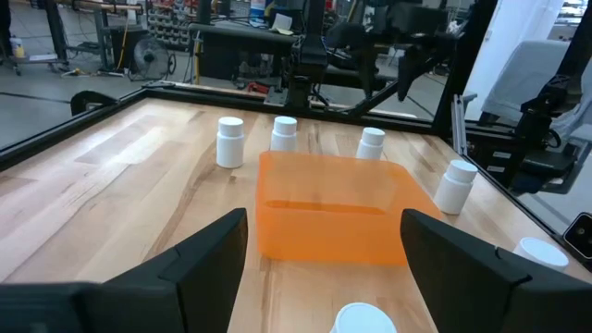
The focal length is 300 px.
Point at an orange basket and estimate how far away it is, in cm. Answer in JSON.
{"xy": [334, 200], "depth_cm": 40.4}
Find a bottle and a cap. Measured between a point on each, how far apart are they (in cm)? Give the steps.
Bottle: pixel (455, 186), depth: about 41.0 cm
Cap: pixel (228, 123), depth: about 42.5 cm
Difference in the image plane: about 32.7 cm
Depth difference = 42.5 - 41.0 = 1.5 cm
Total distance = sqrt(difference in the image plane^2 + depth difference^2) = sqrt(32.7^2 + 1.5^2) = 32.7 cm
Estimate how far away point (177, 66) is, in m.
3.336
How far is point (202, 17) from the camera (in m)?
1.032
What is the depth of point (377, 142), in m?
0.464
